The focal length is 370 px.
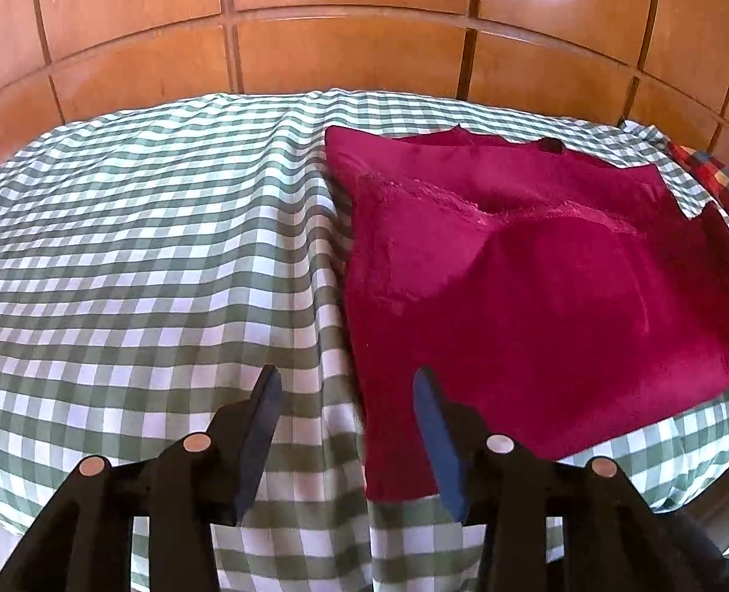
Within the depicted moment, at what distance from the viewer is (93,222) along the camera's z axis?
29.1 centimetres

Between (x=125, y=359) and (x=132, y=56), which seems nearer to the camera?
(x=125, y=359)

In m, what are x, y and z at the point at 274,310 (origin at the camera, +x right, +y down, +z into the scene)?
(-0.055, 0.009, 0.222)

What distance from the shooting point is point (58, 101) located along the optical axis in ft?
1.517

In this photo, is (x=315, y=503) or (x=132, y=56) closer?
(x=315, y=503)

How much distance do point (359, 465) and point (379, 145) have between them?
26.6cm

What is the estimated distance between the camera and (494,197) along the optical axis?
0.286 metres

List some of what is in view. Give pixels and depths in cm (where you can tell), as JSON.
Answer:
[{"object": "crimson garment", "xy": [535, 269]}, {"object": "green-and-white checked tablecloth", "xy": [108, 257], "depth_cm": 25.6}]

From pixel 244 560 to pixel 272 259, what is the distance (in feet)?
0.628

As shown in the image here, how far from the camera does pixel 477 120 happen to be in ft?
1.509

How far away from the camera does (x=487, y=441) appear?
8.0 centimetres

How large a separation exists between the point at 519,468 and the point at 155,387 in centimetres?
19.0

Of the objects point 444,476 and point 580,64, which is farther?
point 580,64

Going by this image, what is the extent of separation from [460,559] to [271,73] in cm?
66.7

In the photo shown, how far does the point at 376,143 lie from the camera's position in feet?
1.032

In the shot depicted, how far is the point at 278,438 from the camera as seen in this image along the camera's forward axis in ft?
0.553

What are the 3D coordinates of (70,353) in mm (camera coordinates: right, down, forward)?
(-195, 41, 185)

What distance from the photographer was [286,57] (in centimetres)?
50.8
